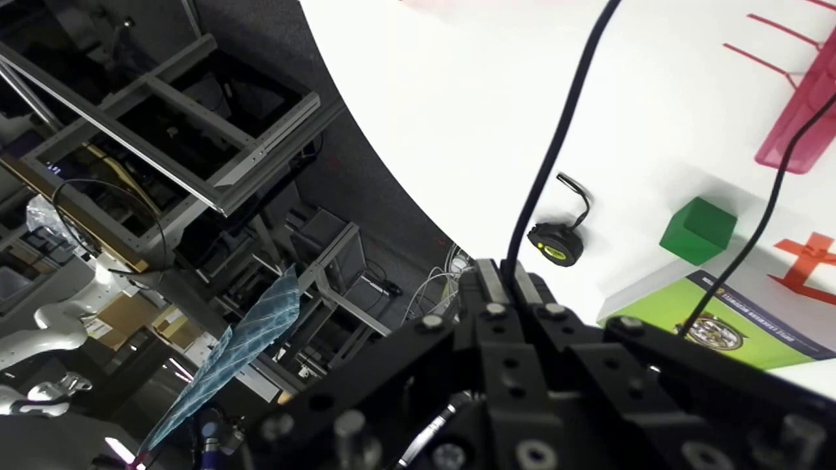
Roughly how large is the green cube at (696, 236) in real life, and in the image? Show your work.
Real size ≈ 7.1 cm
Edges: (685, 259), (713, 205)
Size in pixels = √((713 - 685)² + (259 - 205)²) = 61 px
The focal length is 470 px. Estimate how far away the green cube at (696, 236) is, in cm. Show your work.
Distance = focal length · real size / size in pixels = 470 · 7.1 / 61 = 54.7 cm
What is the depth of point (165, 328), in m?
3.868
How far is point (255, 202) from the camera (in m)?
3.731
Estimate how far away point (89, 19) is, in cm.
396.9
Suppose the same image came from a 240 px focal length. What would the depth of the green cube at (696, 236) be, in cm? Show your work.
Distance = focal length · real size / size in pixels = 240 · 7.1 / 61 = 27.9 cm
